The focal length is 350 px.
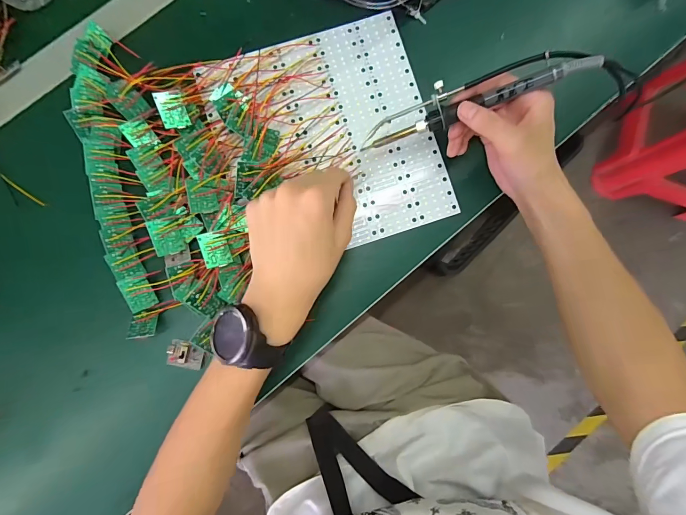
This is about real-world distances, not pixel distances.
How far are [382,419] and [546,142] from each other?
374 mm

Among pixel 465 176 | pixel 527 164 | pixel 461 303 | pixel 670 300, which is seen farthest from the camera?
pixel 670 300

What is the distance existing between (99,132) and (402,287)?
862 mm

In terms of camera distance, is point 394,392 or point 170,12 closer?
point 170,12

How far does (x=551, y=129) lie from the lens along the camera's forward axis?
1.059ft

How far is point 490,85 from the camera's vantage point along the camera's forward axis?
0.32 meters

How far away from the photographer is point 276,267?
0.910 ft

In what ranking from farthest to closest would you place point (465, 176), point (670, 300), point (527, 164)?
point (670, 300)
point (465, 176)
point (527, 164)

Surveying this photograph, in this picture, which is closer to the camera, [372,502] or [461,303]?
[372,502]

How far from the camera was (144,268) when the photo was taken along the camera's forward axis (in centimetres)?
36.0

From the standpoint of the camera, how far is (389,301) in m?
1.06

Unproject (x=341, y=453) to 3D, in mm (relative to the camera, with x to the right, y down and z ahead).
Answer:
(-2, 255, 450)

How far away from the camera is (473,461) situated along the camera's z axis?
1.353 feet

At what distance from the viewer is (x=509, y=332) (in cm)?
116.4

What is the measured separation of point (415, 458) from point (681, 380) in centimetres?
28.3

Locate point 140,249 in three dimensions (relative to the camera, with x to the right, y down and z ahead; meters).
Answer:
(-0.211, -0.008, 0.360)

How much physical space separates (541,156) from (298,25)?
295mm

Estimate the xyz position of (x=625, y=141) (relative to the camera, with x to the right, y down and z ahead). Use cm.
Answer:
(88.2, -36.3, 108.2)

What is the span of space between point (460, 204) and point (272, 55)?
264 millimetres

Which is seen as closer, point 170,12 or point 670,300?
point 170,12

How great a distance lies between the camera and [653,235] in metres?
1.19

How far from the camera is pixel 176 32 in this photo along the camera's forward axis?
381 mm

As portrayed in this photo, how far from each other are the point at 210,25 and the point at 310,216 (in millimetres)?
281
